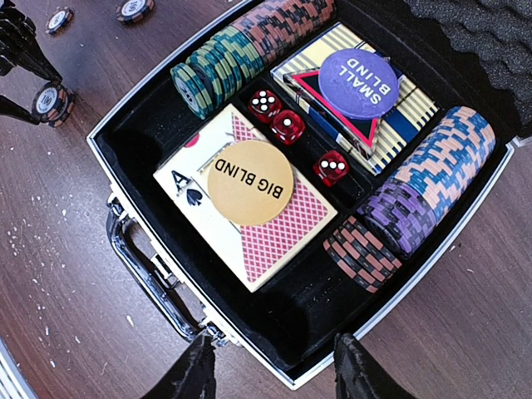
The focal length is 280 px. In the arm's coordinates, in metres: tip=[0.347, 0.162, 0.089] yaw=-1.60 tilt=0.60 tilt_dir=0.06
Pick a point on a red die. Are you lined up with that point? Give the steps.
Red die: at (331, 168)
Going straight down, the gripper lands at: (281, 308)
Error right in the image ≈ 0.031 m
Error up in the image ≈ 0.081 m
Image right, in the arm's axes = (cos(yaw), sin(yaw)) = (cos(-1.60), sin(-1.60)) = (-0.029, -1.000)
Image up, in the arm's axes = (-sin(yaw), cos(yaw)) = (1.000, -0.029)
Move = error right × image right + error up × image up = 0.031 × (-0.029, -1.000) + 0.081 × (1.000, -0.029) = (0.080, -0.033) m
New position = tip + move = (0.347, 0.162) + (0.080, -0.033) = (0.427, 0.129) m
Distance to move = √(0.080² + (-0.033)²) = 0.087 m
Lined up (within 0.02 m)? 0.087 ≥ 0.02, so no
